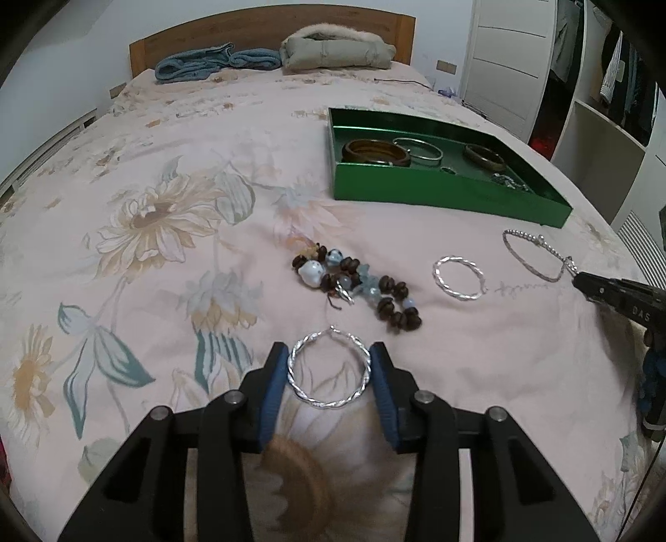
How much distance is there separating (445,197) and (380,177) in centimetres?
6.5

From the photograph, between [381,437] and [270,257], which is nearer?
[381,437]

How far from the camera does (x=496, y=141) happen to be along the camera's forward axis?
0.331 meters

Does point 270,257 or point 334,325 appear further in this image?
point 270,257

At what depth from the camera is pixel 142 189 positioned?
213 millimetres

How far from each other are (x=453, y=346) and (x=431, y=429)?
0.076 m

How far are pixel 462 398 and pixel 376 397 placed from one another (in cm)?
4.9

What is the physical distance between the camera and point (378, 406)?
9.4 cm

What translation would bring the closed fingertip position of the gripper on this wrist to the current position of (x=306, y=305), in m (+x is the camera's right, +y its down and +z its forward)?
(-0.012, -0.021, 0.008)

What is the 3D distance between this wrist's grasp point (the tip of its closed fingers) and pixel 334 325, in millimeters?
12

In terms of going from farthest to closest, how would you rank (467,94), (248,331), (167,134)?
(467,94)
(167,134)
(248,331)

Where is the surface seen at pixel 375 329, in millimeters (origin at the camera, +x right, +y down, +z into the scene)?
(24, 25, 131)

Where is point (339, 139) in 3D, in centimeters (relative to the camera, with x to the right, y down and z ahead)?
(1.3, -18.6, 30.2)

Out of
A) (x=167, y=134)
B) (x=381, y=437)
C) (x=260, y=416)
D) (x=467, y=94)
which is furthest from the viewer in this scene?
(x=467, y=94)

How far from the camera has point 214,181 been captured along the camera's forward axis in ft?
0.704

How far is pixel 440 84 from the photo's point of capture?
1.344 meters

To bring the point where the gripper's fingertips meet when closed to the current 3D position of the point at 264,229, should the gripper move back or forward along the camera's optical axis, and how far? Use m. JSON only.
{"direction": "forward", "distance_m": 0.043}

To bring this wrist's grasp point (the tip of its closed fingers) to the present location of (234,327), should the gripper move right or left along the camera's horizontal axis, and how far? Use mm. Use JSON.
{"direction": "left", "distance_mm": 49}

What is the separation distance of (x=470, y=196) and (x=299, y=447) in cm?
23.4

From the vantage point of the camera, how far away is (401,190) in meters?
0.200

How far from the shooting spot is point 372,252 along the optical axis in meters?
0.166

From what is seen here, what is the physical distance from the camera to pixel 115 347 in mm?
106

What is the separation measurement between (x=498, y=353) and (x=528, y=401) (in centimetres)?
3.7

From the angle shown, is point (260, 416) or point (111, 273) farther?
point (111, 273)

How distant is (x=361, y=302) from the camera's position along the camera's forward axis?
5.57 inches

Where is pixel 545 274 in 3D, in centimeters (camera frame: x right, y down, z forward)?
(19.2, -0.6, 16.7)

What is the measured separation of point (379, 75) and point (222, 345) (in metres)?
1.283
